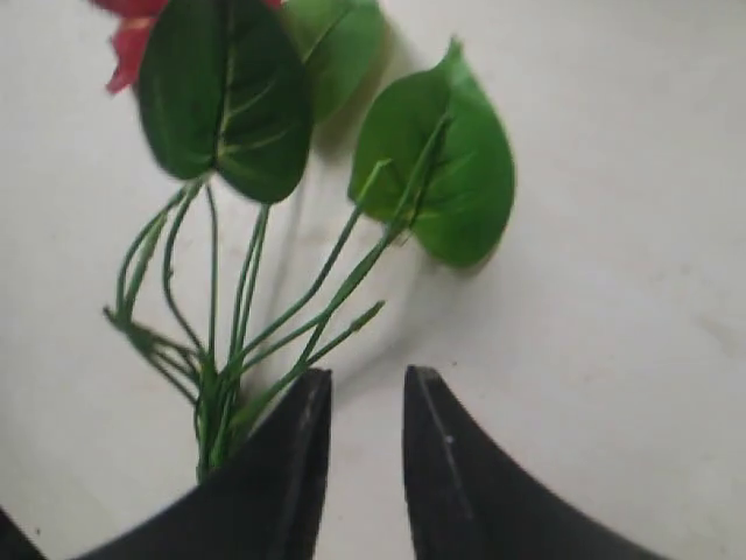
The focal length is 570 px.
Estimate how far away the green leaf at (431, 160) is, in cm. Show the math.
Actual span ≈ 8.2 cm
Edges: (384, 91), (493, 248)
Apparent span = √((493 - 384)² + (248 - 91)²) = 191 px
Depth = focal length × actual span / apparent span = 570 × 8.2 / 191 = 24.5 cm
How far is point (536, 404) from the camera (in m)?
0.23
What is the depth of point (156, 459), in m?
0.29
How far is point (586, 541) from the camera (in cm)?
6.2
